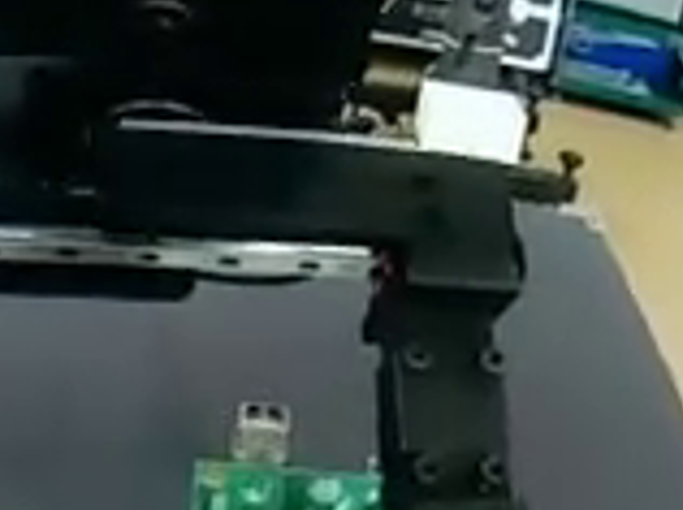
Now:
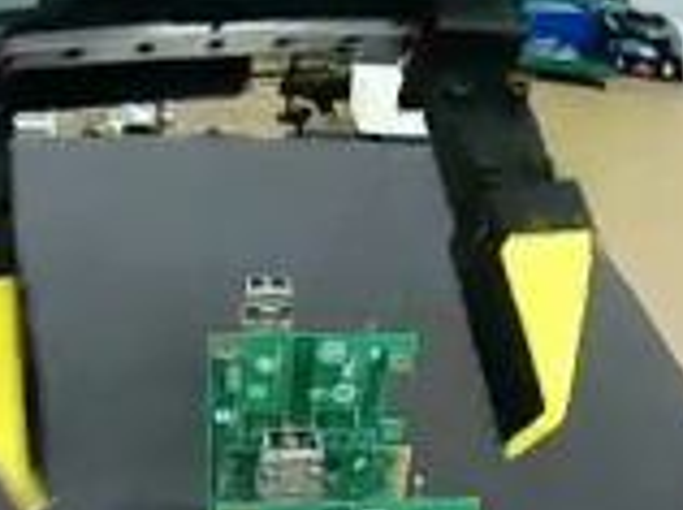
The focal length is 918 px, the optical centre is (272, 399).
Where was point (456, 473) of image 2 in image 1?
out of view
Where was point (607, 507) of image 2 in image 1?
out of view
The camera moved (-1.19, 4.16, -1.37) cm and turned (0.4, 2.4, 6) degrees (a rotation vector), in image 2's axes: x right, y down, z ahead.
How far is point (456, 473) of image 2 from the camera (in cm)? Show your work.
Match in image 1: out of view, so can't triangulate
Estimated depth ≈ 44.9 cm
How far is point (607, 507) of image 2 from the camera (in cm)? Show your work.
Match in image 1: out of view, so can't triangulate
Estimated depth ≈ 43.0 cm
